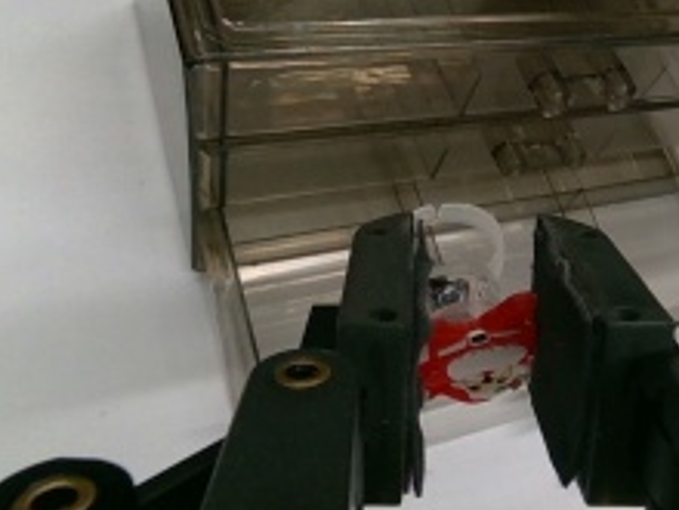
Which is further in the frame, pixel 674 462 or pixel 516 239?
pixel 516 239

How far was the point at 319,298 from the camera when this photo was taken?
242 millimetres

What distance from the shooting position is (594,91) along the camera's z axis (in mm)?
196

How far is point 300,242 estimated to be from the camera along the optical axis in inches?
9.91

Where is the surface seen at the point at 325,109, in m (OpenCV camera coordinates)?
(-0.003, -0.039, 0.182)

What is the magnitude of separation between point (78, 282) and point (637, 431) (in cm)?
19.7

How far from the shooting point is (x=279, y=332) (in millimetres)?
234

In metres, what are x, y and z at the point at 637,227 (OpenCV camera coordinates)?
(0.133, -0.013, 0.283)

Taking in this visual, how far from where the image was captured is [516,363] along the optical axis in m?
0.101

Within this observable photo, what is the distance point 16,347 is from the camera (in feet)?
0.721

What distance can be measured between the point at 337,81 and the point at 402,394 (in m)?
0.111

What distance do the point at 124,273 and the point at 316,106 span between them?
0.099 m

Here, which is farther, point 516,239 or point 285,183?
point 516,239

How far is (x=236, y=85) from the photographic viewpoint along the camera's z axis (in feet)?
0.538

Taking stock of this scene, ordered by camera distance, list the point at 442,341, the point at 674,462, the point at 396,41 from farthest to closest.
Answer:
the point at 396,41, the point at 442,341, the point at 674,462

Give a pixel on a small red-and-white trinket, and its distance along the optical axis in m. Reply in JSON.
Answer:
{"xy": [476, 350], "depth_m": 0.099}

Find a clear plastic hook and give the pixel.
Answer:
[464, 227]

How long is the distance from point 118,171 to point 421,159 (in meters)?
0.113

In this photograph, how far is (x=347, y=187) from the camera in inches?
8.61
